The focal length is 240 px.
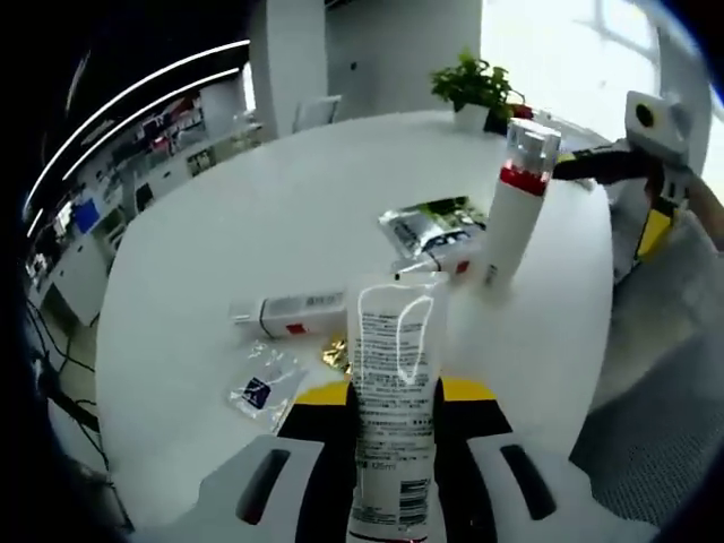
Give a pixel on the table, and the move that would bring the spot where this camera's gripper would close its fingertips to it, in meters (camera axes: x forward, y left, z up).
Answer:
[225,225], offset (0.220, 0.279, 0.143)

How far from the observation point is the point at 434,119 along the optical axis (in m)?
1.02

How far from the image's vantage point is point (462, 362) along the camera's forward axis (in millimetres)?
183

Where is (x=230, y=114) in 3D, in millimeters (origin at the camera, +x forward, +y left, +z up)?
(1754, 1724, 1810)

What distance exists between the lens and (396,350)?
4.52 inches

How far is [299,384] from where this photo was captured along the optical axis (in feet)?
0.56

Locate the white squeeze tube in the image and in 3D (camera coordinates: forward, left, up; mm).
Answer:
(391, 372), at (108, -3, -45)

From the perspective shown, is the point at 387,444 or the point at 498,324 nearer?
the point at 387,444

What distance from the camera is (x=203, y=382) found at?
16.1 centimetres

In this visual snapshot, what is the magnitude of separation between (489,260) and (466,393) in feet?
0.47

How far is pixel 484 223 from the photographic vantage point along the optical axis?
316 mm

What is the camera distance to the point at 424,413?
0.319ft

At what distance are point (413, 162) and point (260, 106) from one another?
254.0 cm

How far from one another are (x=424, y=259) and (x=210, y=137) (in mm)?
2897

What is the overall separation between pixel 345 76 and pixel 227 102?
266.2cm

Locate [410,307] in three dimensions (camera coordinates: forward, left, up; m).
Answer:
(0.126, -0.013, -0.015)

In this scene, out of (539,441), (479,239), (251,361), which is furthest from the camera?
(479,239)

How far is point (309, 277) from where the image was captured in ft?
0.83

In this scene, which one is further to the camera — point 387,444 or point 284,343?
point 284,343

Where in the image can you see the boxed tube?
(299, 310)
